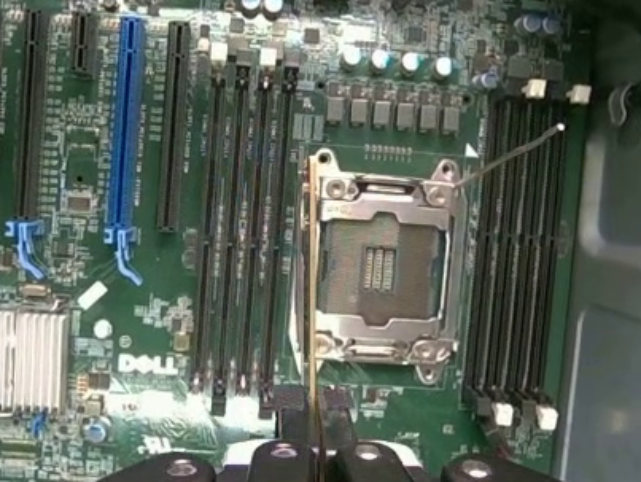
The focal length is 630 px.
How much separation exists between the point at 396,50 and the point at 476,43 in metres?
0.037

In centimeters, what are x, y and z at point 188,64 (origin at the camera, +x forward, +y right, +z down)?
(26.5, -5.7, -7.7)

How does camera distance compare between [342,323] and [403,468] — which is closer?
[403,468]

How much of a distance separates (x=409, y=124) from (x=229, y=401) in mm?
147

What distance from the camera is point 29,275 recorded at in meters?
0.268

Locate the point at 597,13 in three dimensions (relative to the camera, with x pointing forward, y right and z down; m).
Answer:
(0.286, 0.124, -0.103)

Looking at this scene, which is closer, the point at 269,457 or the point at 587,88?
the point at 269,457

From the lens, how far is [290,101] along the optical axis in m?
0.274

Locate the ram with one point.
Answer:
(314, 303)

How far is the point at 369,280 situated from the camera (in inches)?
11.22

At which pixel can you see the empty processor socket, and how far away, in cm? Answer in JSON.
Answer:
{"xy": [384, 264], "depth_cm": 28.5}

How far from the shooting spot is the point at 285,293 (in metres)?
0.281

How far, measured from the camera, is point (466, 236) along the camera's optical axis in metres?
0.291

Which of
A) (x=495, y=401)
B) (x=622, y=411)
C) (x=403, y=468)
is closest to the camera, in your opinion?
(x=403, y=468)

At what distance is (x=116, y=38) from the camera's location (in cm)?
26.4

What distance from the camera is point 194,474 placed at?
99mm

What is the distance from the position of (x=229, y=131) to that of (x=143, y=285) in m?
0.078

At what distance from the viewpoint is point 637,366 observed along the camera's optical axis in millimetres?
256

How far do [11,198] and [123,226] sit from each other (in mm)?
52
